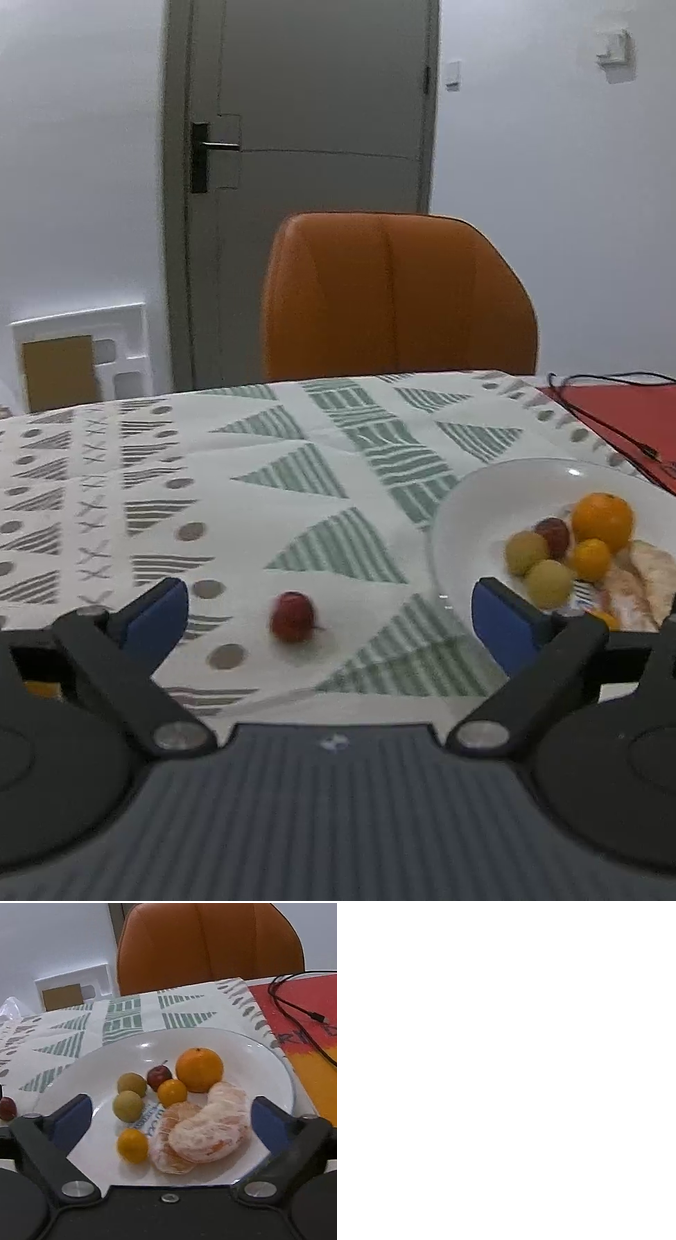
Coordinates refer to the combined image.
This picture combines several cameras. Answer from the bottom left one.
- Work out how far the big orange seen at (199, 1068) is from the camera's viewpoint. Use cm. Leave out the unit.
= 26.1
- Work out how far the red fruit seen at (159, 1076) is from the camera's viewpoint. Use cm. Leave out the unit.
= 27.7
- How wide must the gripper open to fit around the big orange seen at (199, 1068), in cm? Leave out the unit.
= 3.9
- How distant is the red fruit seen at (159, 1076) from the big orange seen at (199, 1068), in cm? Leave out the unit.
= 3.9
